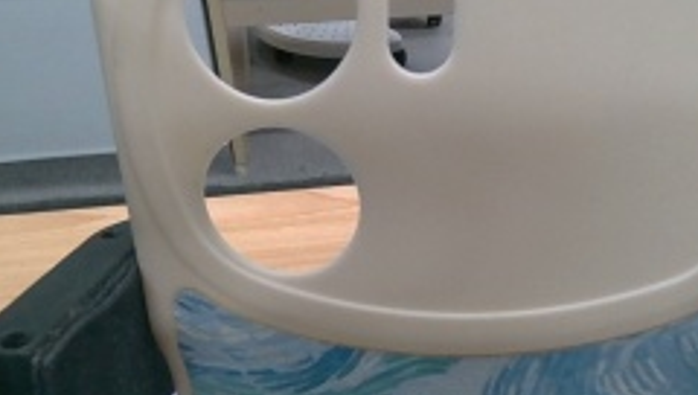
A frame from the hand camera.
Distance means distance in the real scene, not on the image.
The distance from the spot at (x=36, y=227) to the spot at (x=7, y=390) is 0.284 meters.
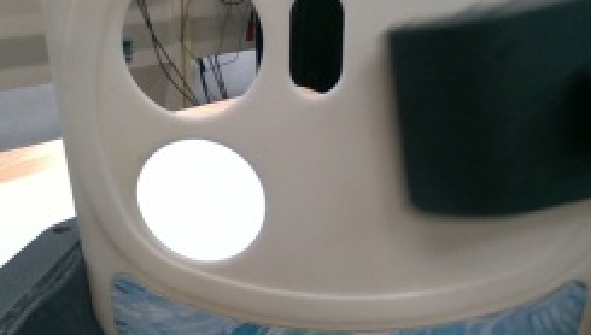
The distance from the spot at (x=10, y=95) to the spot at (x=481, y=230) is 2.390 meters.
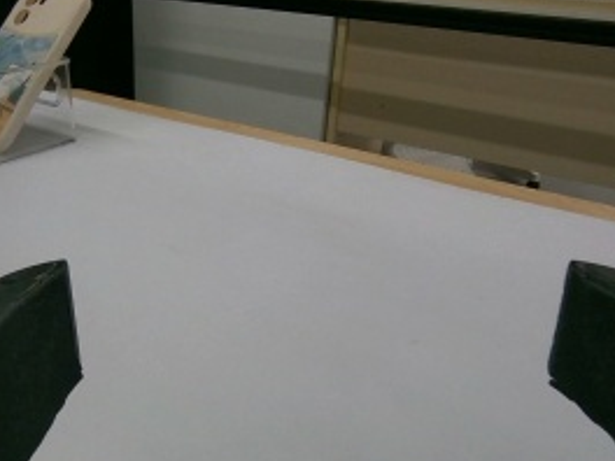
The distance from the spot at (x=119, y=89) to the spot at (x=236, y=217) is 1.377 meters.
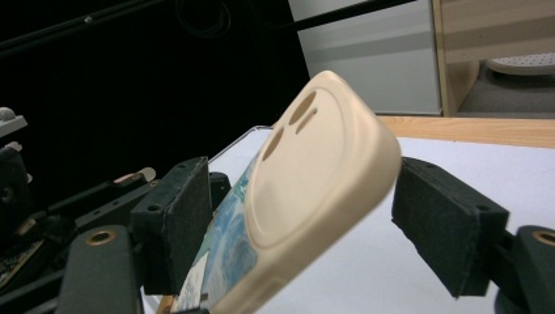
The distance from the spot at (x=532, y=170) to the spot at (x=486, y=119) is 0.154 meters.
